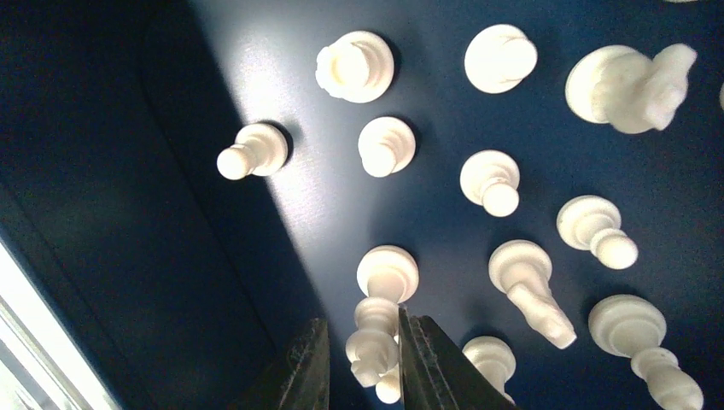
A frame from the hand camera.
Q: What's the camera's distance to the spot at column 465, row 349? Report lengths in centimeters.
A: Maybe 12.5 cm.
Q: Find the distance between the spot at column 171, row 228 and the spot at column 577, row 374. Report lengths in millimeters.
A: Close to 141 mm.
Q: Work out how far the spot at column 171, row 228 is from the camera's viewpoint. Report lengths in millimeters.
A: Around 107 mm.
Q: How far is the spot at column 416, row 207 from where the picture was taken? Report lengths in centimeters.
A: Estimated at 11.3 cm.
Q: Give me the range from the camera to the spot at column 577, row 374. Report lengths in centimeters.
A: 12.5 cm.
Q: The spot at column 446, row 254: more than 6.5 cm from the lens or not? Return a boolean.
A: True
